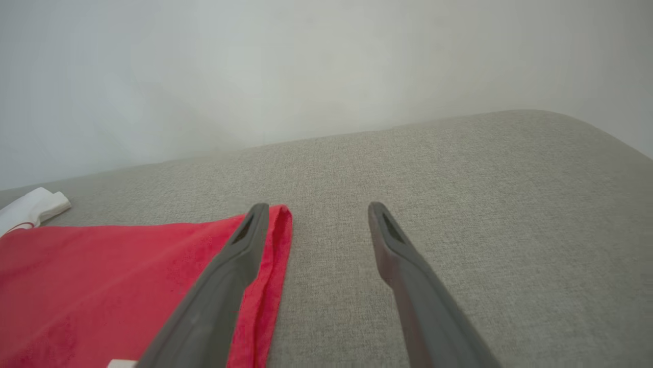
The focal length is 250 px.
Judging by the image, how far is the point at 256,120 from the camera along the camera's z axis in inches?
18.13

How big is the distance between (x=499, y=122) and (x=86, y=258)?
43.0 centimetres

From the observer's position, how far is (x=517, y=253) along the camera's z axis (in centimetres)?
15.4

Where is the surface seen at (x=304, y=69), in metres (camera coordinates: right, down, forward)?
(-0.034, -0.182, 0.408)

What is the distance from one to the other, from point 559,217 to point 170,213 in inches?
12.38

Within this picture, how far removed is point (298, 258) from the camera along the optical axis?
0.563ft

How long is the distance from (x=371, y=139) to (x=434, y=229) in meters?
0.150

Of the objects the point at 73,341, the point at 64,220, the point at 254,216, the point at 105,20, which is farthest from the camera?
the point at 105,20

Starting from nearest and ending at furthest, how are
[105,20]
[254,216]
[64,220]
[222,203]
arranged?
[254,216], [222,203], [64,220], [105,20]

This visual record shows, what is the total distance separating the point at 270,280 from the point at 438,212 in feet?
0.424

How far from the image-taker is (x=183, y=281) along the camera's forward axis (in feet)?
0.536

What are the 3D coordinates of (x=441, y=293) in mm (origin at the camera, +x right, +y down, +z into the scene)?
(32, 30, 68)

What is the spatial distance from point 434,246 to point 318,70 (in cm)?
34.2

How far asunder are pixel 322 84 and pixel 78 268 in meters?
0.380

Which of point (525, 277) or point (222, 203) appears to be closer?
point (525, 277)

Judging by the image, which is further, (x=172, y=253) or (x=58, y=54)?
(x=58, y=54)

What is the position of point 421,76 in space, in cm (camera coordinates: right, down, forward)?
(16.0, -17.5, 41.7)

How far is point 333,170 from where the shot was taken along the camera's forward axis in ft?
0.813

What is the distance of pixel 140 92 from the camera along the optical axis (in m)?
0.424

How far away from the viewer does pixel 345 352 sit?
4.94 inches

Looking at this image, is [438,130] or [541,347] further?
[438,130]

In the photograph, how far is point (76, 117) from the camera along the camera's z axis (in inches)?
17.67

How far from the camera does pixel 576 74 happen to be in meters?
0.412
